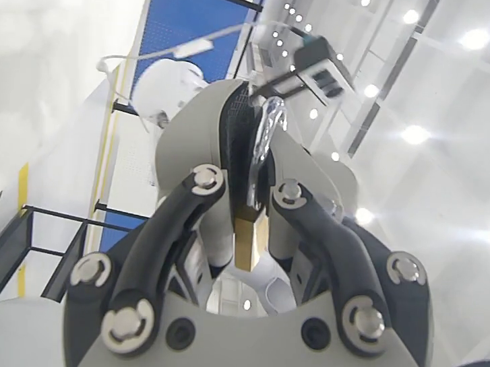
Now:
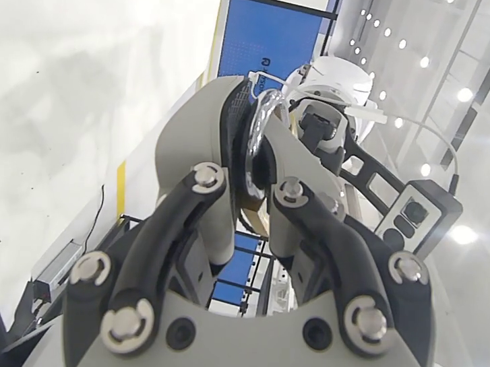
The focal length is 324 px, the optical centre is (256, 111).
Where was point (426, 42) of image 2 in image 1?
[341, 40]
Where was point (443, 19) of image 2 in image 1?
[357, 21]
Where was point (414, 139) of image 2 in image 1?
[326, 129]
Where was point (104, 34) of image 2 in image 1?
[30, 14]
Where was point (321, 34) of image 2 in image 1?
[247, 24]
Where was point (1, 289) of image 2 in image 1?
out of view
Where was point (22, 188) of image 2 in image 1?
out of view
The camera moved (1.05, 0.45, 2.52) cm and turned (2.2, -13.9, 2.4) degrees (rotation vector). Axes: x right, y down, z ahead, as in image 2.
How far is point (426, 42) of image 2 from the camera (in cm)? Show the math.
In image 1: (341, 40)
Lens distortion: small
Without the rotation = (341, 40) rotated by (-2.2, 13.9, -2.4) degrees = (428, 41)
Parallax in x = 428 − 426 = 2 px, too small to triangulate
Depth ≈ 1038.8 cm
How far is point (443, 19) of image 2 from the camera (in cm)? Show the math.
In image 1: (357, 21)
Lens distortion: small
Without the rotation = (357, 21) rotated by (-2.2, 13.9, -2.4) degrees = (446, 19)
Parallax in x = 446 − 443 = 3 px, too small to triangulate
Depth ≈ 997.9 cm
